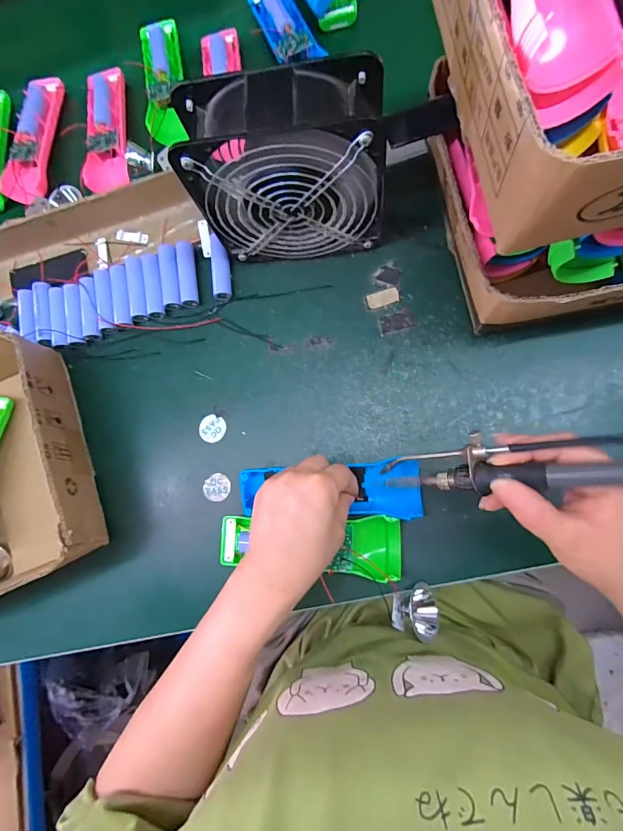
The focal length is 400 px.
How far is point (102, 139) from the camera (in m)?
0.440
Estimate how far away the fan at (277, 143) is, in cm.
33.4
